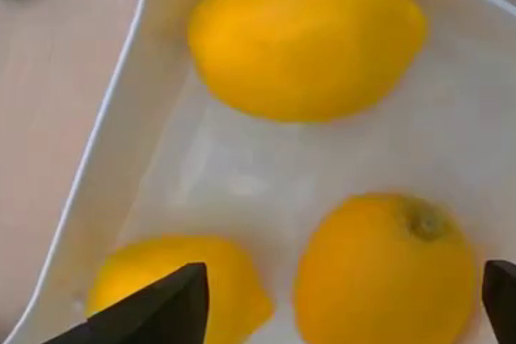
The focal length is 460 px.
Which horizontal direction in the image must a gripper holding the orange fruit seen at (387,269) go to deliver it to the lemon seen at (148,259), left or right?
Left
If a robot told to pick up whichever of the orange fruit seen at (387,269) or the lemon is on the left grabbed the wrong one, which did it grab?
The orange fruit
